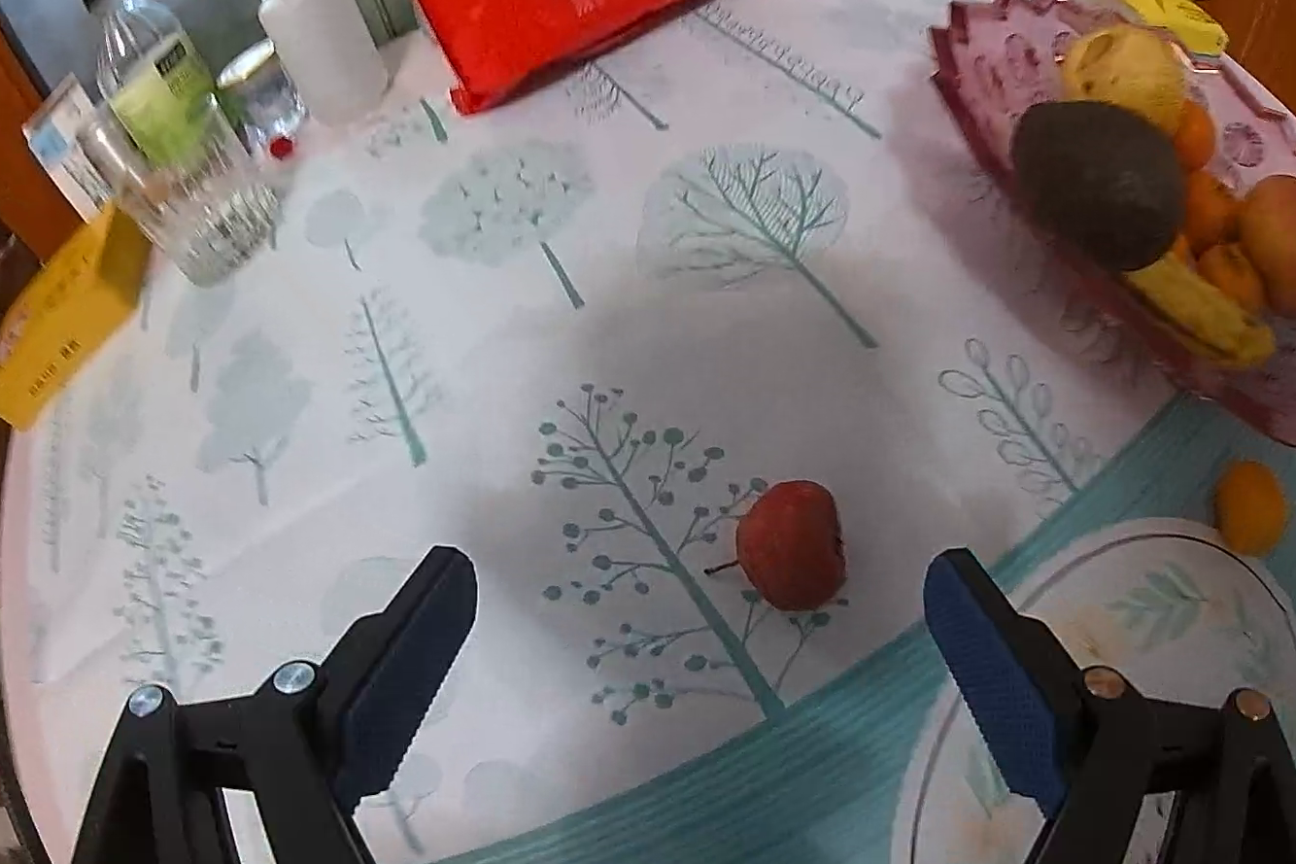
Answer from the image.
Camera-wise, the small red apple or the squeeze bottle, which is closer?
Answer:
Pretty sure it's the small red apple.
